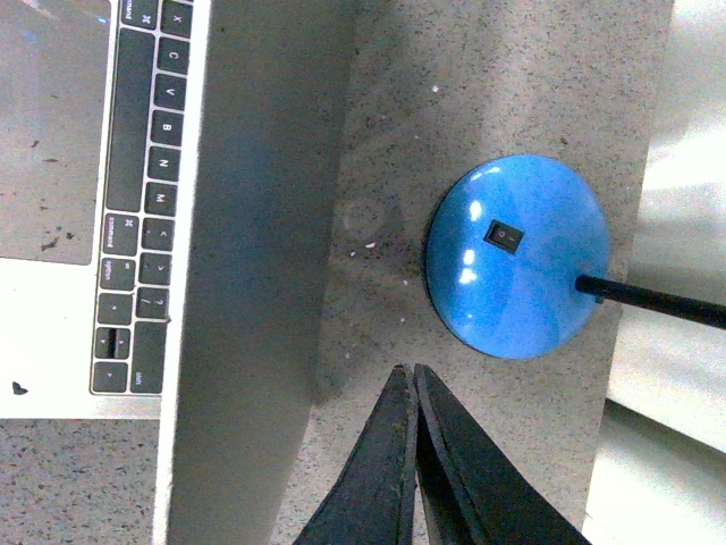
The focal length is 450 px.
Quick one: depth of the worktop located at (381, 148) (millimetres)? 284
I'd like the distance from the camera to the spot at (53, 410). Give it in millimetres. 243
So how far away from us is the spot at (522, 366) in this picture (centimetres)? 33.0
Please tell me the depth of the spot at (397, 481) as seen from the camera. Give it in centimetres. 6.5
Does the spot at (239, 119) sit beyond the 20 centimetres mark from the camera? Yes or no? No
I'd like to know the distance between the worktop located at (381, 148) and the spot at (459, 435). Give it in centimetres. 23.5
